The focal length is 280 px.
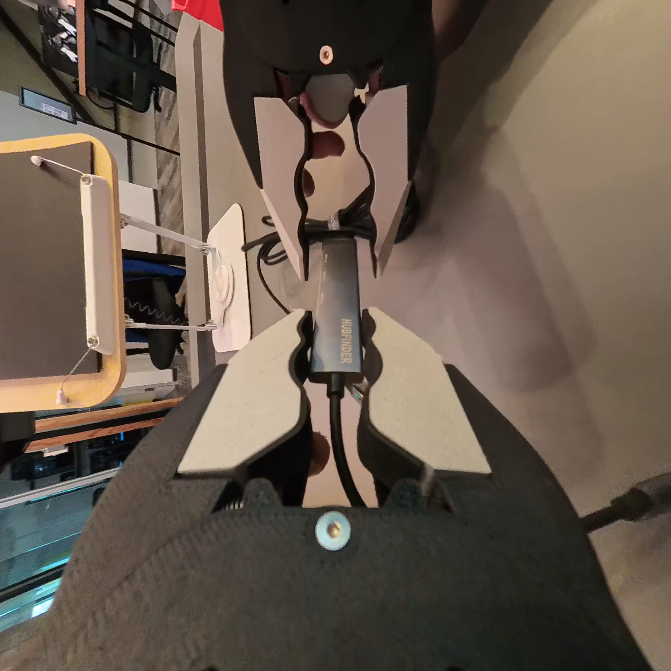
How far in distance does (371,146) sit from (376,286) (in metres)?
0.107

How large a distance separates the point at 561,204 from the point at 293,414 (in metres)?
0.166

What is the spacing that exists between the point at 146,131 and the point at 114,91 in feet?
8.916

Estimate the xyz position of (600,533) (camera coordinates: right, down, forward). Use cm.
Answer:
(12.7, 9.5, 13.5)

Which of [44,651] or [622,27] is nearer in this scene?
[44,651]

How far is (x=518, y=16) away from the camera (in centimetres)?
15.3

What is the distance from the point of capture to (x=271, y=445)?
0.067m

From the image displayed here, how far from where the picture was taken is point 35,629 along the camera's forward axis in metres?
2.443

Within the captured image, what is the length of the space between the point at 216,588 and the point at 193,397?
1.91 inches

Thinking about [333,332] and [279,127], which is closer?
[333,332]

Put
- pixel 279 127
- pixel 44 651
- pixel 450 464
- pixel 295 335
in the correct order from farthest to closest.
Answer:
pixel 279 127
pixel 295 335
pixel 450 464
pixel 44 651

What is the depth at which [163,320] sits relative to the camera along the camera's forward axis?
61.76 inches

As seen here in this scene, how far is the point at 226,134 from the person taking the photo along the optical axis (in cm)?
46.1

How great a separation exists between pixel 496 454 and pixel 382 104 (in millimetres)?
156

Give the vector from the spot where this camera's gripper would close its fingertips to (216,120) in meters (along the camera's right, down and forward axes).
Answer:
(-0.210, -0.367, 0.352)

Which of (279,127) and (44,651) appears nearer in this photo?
(44,651)

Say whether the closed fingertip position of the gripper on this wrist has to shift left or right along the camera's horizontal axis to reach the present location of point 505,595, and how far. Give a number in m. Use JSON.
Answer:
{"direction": "right", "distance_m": 0.025}

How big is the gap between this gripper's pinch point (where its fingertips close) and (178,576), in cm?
11.3

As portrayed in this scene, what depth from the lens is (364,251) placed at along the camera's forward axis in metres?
0.244

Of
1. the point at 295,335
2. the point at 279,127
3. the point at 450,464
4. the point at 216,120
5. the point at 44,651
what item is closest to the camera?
the point at 44,651

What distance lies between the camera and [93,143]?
35.3 cm

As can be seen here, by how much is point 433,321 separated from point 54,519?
6096mm

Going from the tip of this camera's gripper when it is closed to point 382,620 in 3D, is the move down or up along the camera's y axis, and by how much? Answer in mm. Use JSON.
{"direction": "down", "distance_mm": 51}

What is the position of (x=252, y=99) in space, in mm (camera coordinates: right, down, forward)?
(-40, -114, 136)

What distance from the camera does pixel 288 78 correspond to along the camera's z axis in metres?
0.138

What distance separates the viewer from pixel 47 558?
12.587 feet

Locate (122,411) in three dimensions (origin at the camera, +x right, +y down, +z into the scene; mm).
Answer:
(-1742, 623, 2307)
